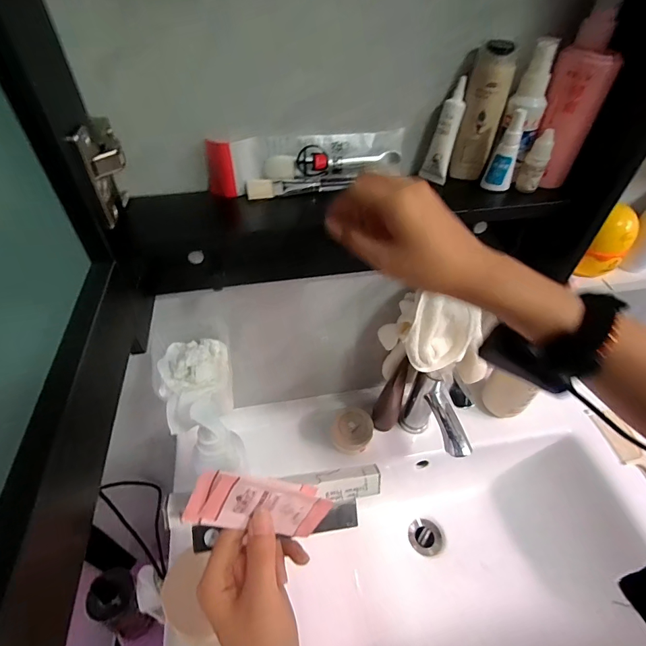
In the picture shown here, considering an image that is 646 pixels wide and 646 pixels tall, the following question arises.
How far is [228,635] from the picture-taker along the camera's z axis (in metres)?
0.25

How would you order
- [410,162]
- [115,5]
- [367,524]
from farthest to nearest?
1. [367,524]
2. [410,162]
3. [115,5]

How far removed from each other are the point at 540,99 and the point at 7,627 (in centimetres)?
47.6

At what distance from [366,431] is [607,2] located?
0.55 meters

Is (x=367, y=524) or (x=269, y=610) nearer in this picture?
(x=269, y=610)

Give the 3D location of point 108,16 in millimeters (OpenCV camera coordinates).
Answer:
(-157, -224, 281)

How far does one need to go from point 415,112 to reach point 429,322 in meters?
0.24

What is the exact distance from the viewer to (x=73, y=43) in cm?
28.6

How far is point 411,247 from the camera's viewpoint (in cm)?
26.1

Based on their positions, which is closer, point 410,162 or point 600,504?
point 410,162

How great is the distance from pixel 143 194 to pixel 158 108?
0.263ft

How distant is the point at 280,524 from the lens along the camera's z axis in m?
0.27

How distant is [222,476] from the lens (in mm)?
246

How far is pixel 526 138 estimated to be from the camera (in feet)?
1.18

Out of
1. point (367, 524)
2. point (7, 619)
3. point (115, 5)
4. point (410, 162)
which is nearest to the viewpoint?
point (7, 619)

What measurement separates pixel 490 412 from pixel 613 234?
0.37 metres

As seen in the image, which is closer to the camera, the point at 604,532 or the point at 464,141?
the point at 464,141

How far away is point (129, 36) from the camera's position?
0.29 m

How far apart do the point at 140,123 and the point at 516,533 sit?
776 mm

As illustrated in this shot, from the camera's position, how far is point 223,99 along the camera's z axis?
0.33 metres

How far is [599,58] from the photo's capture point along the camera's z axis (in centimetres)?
31.0

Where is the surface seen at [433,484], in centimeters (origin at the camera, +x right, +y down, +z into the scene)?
(20.8, 30.3, 72.1)

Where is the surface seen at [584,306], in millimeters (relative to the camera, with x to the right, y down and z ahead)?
(170, -11, 250)
